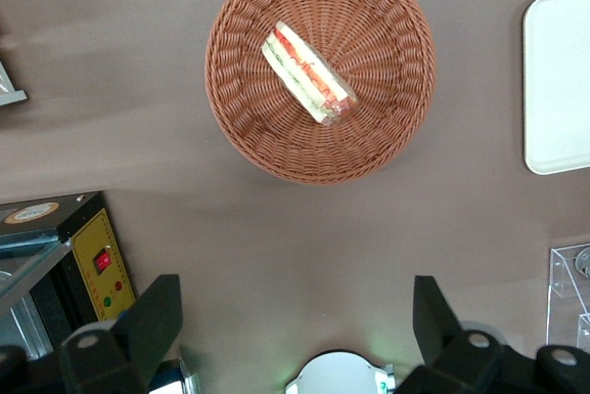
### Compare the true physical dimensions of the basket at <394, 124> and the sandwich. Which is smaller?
The sandwich.

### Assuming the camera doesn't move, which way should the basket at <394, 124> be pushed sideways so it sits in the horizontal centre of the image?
Left.

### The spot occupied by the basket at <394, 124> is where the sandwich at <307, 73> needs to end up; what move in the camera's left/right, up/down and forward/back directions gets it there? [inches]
Right 4.5 inches / down 2.0 inches / forward 3.6 inches.

